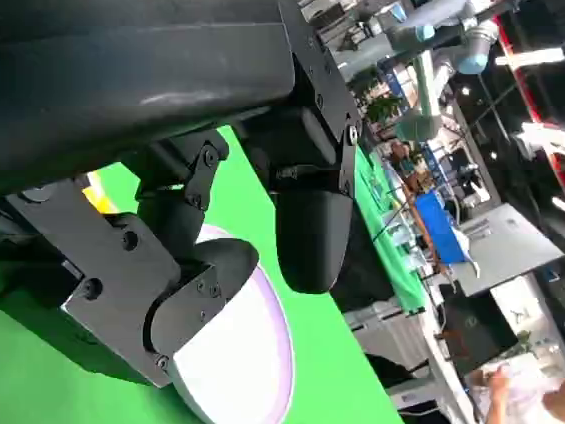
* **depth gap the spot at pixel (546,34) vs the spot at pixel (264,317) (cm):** 385.2
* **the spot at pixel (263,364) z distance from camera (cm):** 40.7
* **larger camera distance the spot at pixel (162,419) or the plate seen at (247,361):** plate seen at (247,361)
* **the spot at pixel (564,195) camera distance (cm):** 530.2
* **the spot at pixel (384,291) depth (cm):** 113.5
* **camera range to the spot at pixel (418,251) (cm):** 115.3
